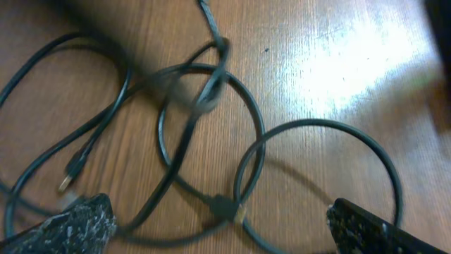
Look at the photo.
Compute the lateral displacement of the small plug located at x=227, y=210 from the center of the fingertips. In millimeters, please.
Answer: 2 mm right
Along the approach direction, how far must the gripper still advance to reach the small plug located at x=227, y=210?
(A) 37 mm
(B) 66 mm
Answer: (B)
Which way, up or down in its own camera frame, should the end effector shift to point directly at the small plug located at x=227, y=210?
(A) up
(B) down
Answer: (B)
